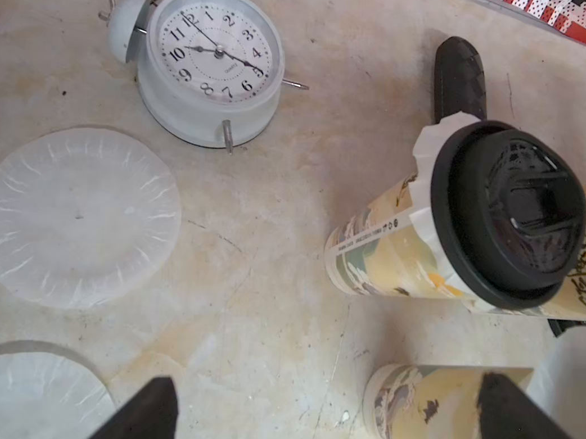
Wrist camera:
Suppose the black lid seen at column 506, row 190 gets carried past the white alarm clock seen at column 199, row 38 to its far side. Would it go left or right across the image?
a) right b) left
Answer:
b
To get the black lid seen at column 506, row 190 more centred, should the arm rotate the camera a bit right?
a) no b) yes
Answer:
b
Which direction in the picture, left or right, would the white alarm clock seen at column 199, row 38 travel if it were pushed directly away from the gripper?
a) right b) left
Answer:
b
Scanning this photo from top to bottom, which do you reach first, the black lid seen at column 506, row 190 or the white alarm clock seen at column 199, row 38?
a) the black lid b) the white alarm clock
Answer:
b
